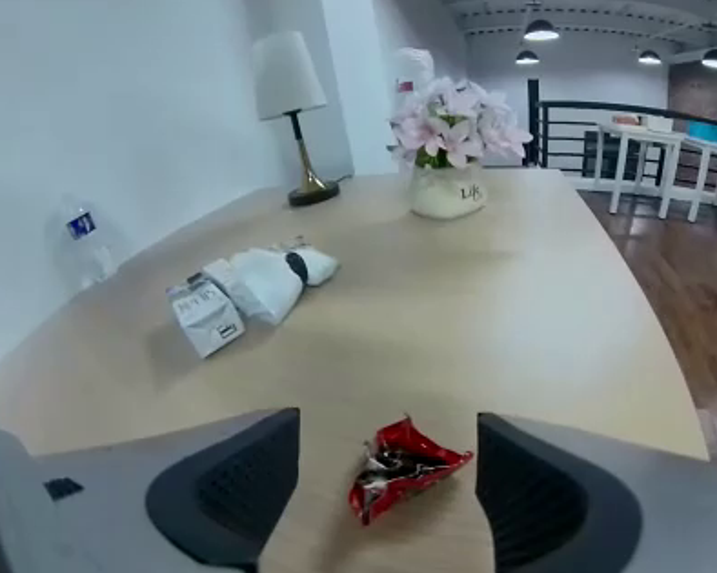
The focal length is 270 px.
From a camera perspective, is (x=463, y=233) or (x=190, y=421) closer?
(x=190, y=421)

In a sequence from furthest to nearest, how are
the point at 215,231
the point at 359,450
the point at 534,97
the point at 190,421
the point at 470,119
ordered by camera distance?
the point at 534,97
the point at 215,231
the point at 470,119
the point at 190,421
the point at 359,450

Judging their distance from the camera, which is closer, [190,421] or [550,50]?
[190,421]

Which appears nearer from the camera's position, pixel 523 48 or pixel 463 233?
pixel 463 233

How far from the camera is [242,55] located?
2.667 ft

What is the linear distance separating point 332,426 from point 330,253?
0.247m

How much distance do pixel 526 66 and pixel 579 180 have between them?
3794 mm

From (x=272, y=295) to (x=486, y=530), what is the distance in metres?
0.232

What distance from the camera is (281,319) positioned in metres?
0.263

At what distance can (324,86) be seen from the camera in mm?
962

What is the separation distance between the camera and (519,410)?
0.137 m

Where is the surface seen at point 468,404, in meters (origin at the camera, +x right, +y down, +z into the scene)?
(0.066, 0.073, 0.151)

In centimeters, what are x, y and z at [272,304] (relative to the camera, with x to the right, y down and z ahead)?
(-7.9, 1.7, 24.9)

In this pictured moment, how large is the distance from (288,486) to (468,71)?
268.08 inches

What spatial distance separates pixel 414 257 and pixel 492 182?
348 mm

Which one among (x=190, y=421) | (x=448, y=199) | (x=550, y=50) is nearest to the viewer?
(x=190, y=421)

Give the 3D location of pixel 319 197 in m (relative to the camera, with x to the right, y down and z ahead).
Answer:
(-0.093, -0.205, 0.618)

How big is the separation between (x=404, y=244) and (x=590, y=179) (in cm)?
330.1

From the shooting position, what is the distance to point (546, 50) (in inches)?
140.46

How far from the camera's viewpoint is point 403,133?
0.324m

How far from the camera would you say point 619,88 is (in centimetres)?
319.0

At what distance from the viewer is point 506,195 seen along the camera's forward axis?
43.5cm

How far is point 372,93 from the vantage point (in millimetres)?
1191
